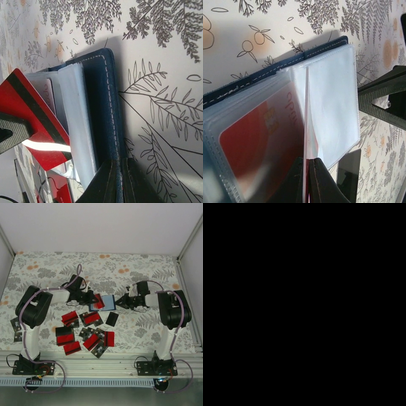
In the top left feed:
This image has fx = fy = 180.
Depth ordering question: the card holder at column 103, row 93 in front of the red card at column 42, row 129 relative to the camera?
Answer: yes
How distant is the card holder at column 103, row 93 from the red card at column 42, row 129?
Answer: about 8.7 cm
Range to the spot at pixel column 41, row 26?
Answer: about 19.5 cm
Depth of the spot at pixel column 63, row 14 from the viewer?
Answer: about 14.2 cm
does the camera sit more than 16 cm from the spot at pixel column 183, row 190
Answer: no
